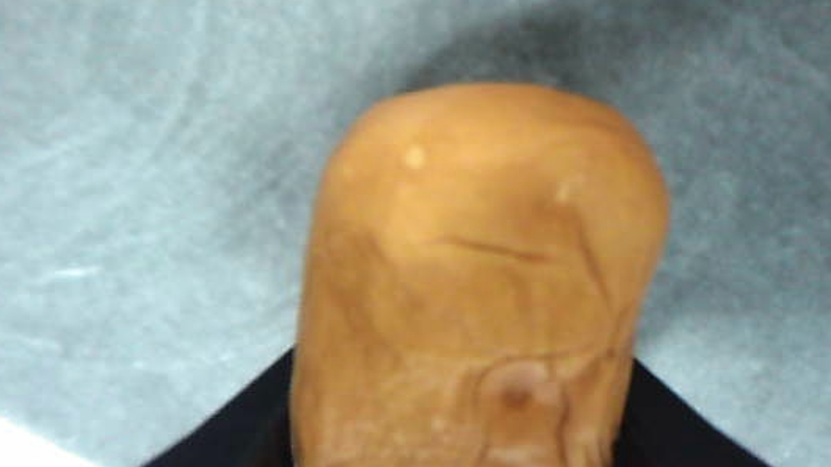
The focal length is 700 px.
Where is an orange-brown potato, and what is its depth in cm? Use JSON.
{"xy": [479, 293], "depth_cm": 7.7}
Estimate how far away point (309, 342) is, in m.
0.087
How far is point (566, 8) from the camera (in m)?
0.112
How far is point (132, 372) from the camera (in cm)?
14.1
